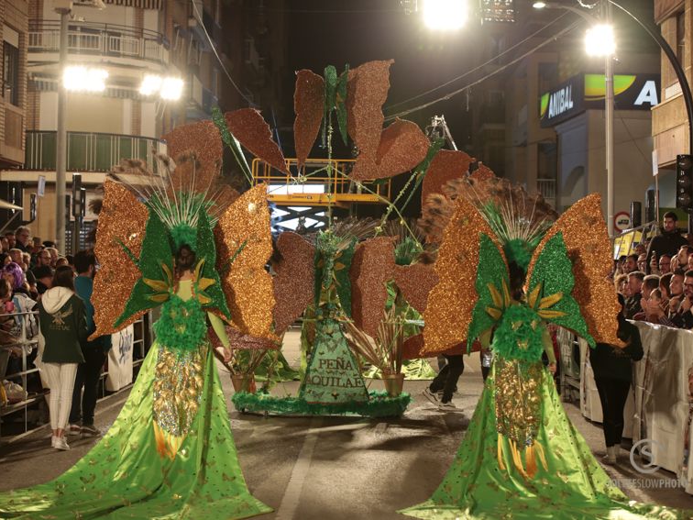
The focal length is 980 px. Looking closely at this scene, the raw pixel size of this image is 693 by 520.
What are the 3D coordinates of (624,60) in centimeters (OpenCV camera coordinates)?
(1067, -767, 3762)

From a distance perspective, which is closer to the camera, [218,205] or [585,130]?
[218,205]

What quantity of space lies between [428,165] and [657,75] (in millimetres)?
24072

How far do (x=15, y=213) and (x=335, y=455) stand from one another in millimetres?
20525

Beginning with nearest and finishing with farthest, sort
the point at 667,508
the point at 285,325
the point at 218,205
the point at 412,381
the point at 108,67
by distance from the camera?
the point at 667,508 < the point at 218,205 < the point at 285,325 < the point at 412,381 < the point at 108,67

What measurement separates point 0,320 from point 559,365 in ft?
23.5

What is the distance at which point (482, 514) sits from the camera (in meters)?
6.48

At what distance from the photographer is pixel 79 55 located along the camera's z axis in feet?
106

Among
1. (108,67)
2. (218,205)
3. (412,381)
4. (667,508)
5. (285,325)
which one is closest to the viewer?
(667,508)

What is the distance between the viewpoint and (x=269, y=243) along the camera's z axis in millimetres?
7659

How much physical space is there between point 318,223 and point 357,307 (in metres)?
12.2

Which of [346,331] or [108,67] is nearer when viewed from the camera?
[346,331]

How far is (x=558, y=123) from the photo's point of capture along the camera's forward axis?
129 feet

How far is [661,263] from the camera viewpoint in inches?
514

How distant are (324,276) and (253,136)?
174 centimetres

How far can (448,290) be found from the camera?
7346mm

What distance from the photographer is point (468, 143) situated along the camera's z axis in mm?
60637

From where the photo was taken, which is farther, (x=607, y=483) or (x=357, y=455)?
(x=357, y=455)

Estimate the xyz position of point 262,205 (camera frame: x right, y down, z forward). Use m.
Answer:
(-0.67, -0.43, 7.73)

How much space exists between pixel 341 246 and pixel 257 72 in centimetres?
4863

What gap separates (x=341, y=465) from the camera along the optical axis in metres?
8.50

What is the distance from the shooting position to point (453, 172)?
11.9 m

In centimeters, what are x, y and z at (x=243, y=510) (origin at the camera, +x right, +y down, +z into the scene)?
(-69, 168, 656)
